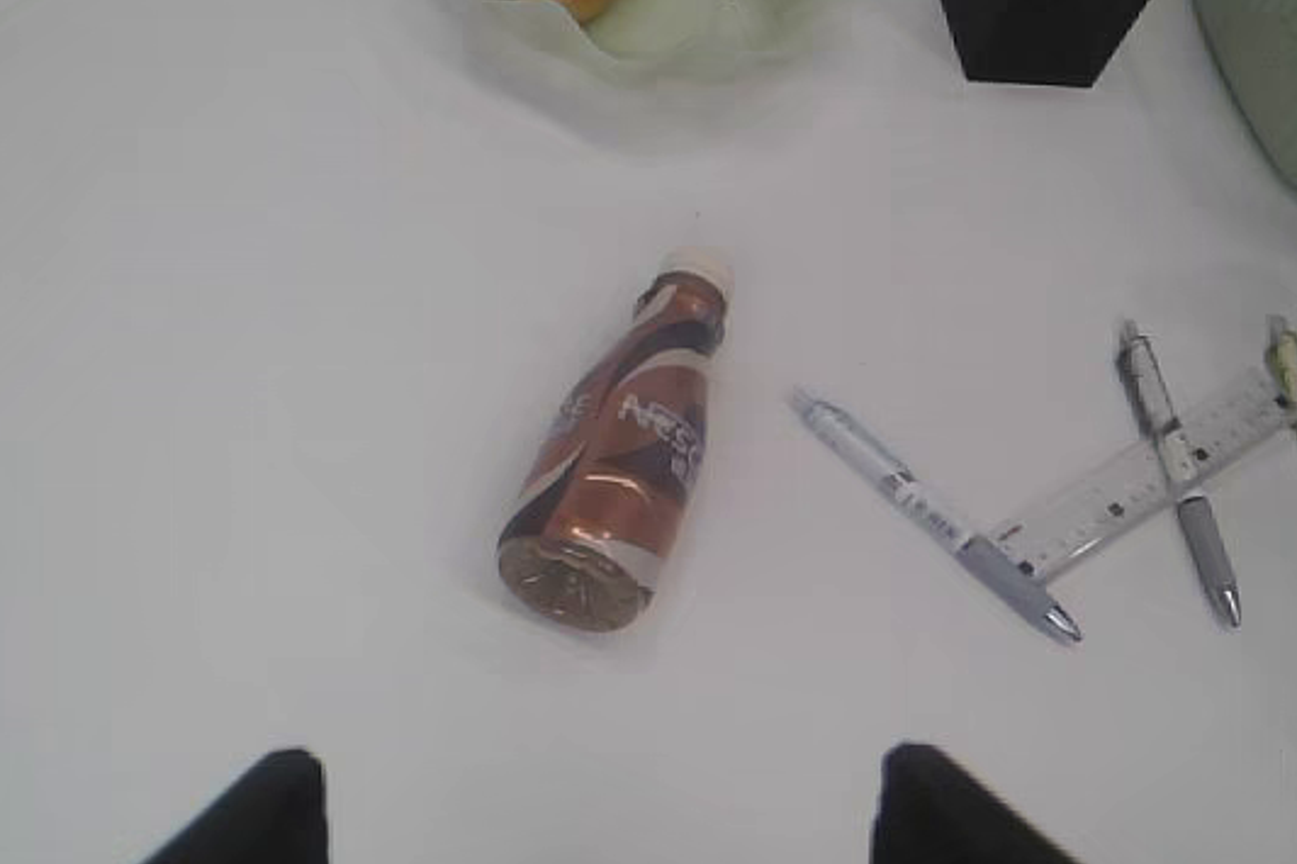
| the bottle at (587, 539) grasp width | 54 millimeters |
| lens-to-bottle at (587, 539) distance | 398 millimeters |
